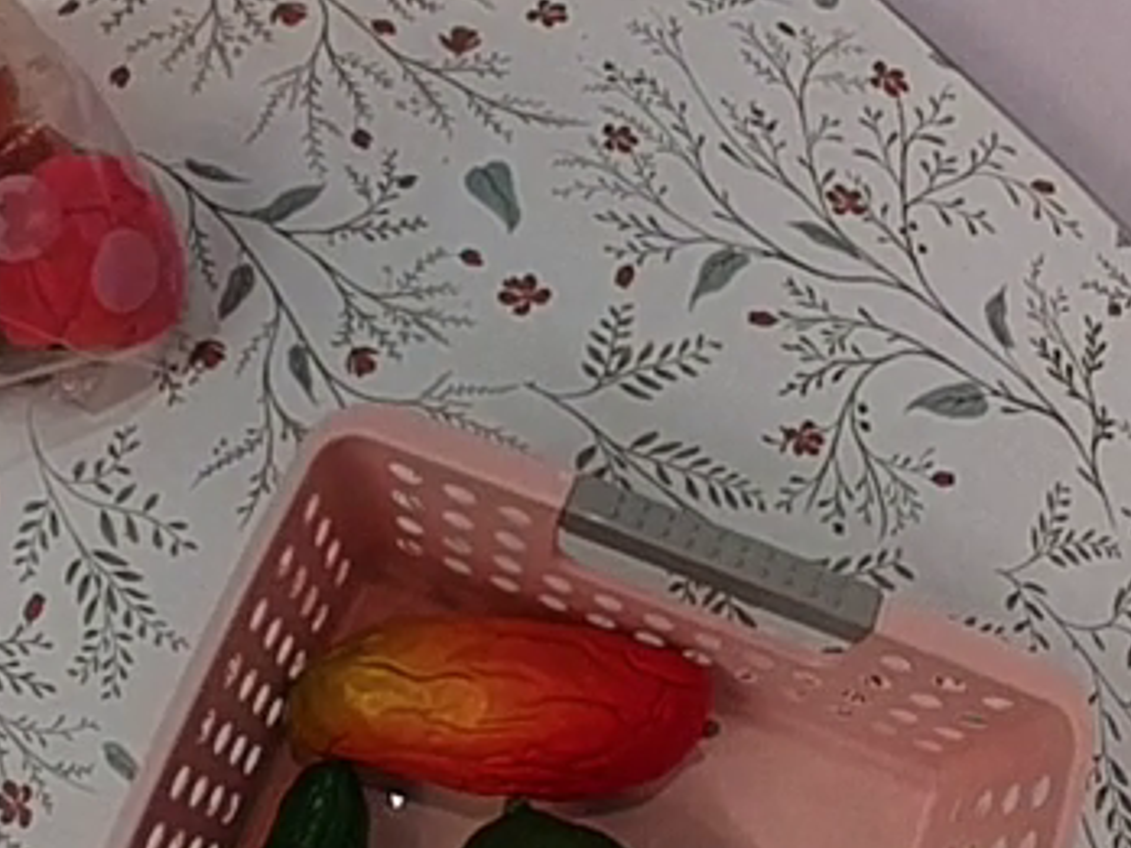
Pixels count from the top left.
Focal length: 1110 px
Is the red-orange pepper small enough across to fit between gripper fingers set to 12 cm? -> Yes
camera frame: the location of the pink basket at [983, 826] relative to the red-orange pepper at [502, 703], as left/right, up/down, forward/back distances? (Unit: cm) -> 13.0 cm to the right, 3.8 cm down and 0.8 cm forward
